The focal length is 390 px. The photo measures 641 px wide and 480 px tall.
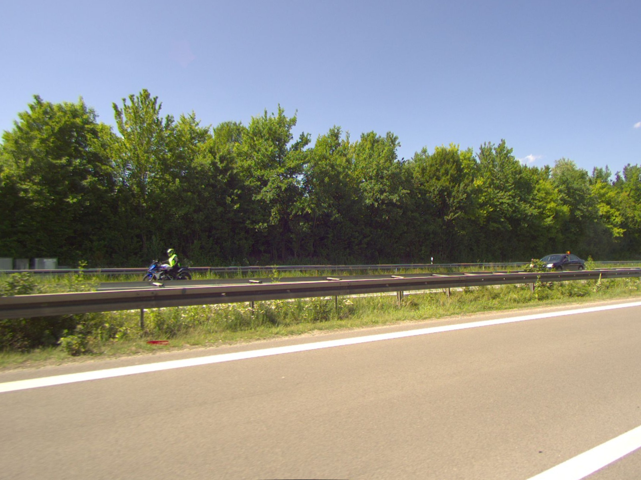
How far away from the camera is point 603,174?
6660 centimetres

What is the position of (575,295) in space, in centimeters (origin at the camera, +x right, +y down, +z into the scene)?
(781, 163, 1239)

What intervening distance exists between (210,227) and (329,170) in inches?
416

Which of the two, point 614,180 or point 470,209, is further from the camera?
point 614,180

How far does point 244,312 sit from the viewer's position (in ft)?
24.5

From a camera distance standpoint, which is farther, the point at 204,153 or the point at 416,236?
the point at 416,236

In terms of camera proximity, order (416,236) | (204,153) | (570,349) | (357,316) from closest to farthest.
(570,349), (357,316), (204,153), (416,236)

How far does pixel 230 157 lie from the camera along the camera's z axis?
30.9 meters

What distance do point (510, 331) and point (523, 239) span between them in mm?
48309

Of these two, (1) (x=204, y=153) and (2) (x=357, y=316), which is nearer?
(2) (x=357, y=316)

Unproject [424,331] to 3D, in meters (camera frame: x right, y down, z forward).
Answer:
(1.83, 1.55, 7.02)

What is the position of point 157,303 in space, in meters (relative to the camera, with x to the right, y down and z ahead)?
(-2.65, 0.98, 6.29)

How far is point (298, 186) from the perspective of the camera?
31383 mm

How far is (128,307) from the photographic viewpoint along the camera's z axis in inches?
237

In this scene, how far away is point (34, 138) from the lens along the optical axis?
24.0 metres

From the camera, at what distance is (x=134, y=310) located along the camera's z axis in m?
6.35

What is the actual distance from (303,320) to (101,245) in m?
22.7

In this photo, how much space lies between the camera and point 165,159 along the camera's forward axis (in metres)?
28.3

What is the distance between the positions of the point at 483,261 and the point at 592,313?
3325 cm

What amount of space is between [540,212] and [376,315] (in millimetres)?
52277

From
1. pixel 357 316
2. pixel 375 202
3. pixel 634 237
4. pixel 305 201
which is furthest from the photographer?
pixel 634 237

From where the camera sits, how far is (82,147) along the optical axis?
2532cm

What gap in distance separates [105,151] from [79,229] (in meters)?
6.04
